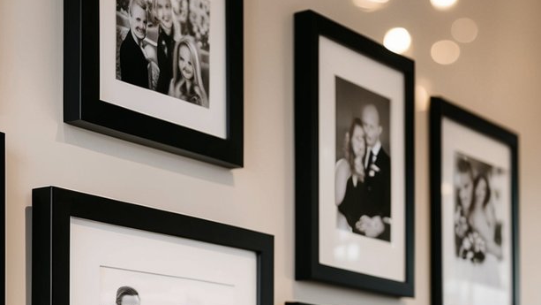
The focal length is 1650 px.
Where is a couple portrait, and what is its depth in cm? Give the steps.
Location: (363, 160)
Endpoints: (355, 85), (370, 238)
Span in pixels = sqrt((370 - 355)**2 + (238 - 85)**2) = 154 px
Real span ~ 21.7 cm
Distance = focal length * real span / span in pixels = 1650 * 21.7 / 154 = 232.5 cm
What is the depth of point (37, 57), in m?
1.840
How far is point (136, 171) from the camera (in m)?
1.961
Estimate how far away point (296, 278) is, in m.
2.226
